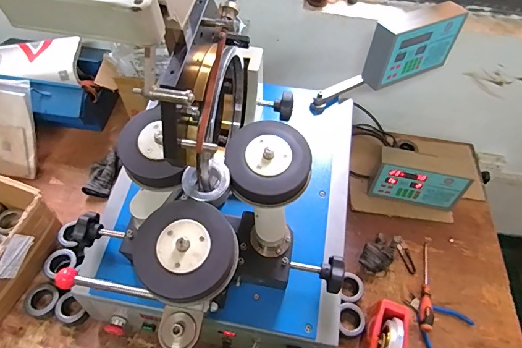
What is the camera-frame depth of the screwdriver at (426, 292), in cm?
86.9
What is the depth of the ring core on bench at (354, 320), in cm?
81.3
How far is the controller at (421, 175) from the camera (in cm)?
97.1
